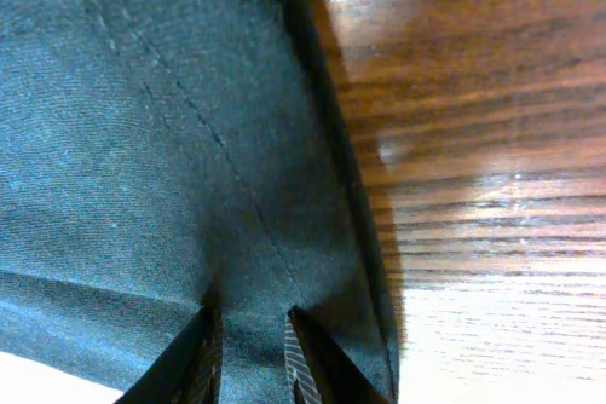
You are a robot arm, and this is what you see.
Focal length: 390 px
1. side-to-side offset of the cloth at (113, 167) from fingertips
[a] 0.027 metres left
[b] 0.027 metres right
a
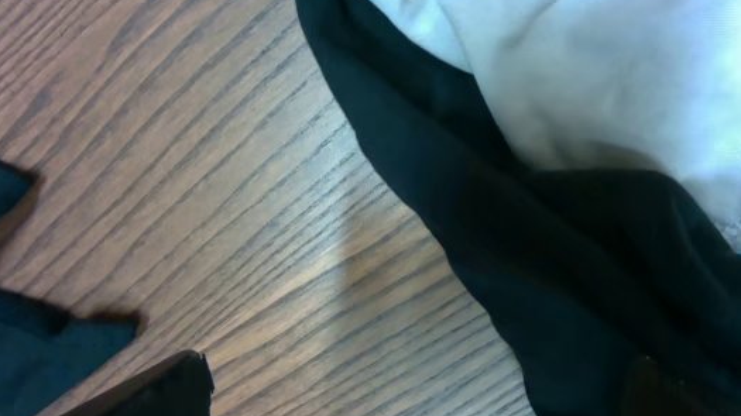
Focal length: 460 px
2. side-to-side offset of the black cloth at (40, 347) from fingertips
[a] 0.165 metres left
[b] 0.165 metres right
a
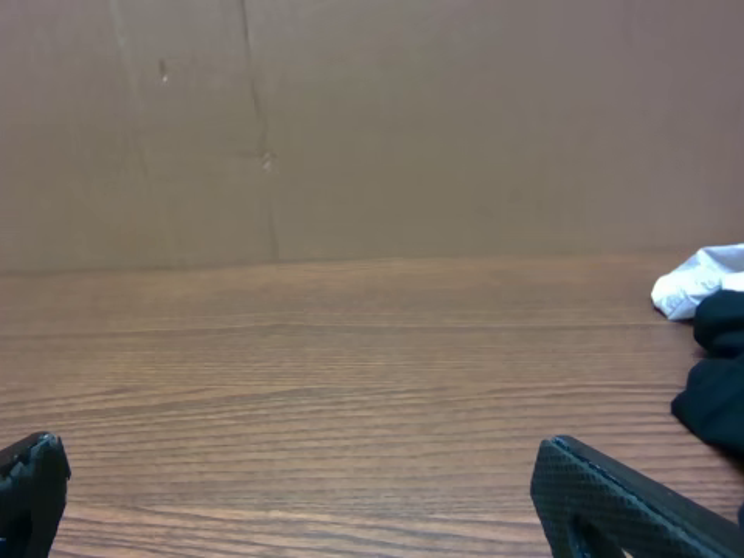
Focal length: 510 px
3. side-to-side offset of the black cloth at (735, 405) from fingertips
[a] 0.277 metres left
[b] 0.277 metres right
b
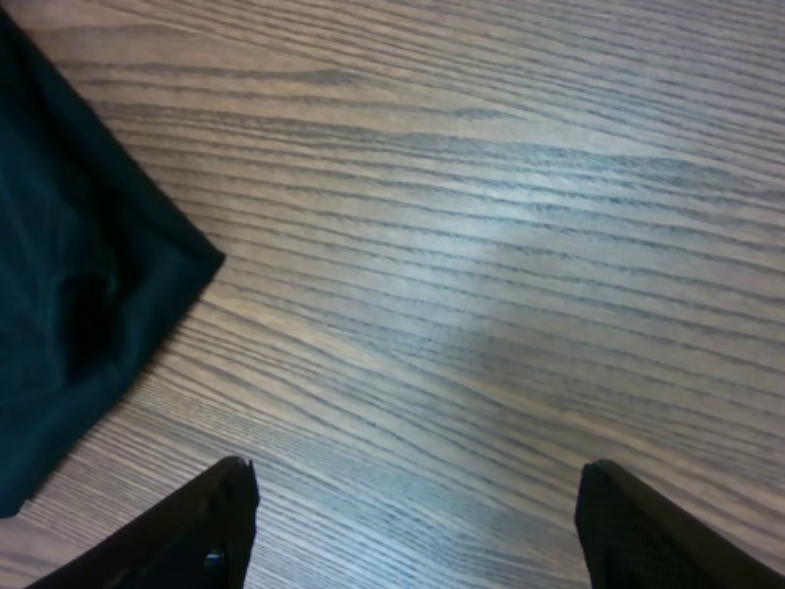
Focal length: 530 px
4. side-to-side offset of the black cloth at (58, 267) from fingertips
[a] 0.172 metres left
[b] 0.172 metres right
a
